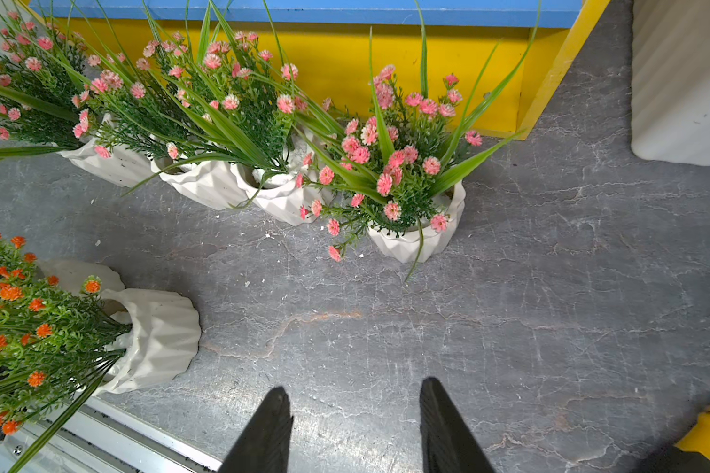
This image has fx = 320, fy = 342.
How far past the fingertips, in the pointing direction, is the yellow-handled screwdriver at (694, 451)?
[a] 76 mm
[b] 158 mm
[a] 76 mm
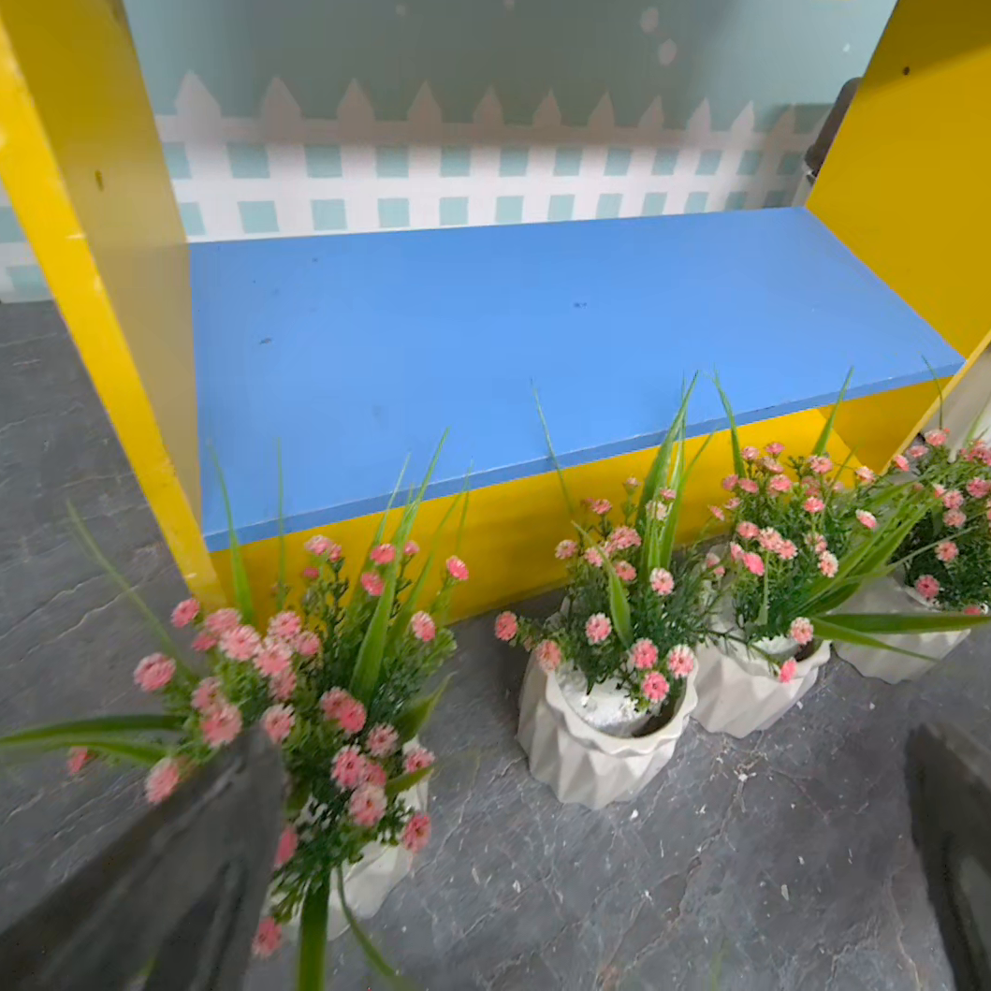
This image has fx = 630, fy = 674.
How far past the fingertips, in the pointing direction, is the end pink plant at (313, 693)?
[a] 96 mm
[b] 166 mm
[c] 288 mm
[a] 96 mm
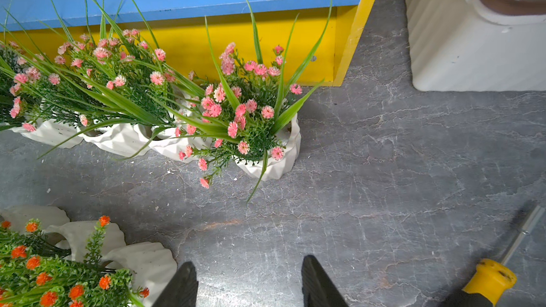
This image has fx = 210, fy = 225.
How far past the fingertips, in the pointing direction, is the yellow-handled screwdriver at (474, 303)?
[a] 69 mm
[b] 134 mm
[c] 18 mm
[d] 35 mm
[a] 69 mm
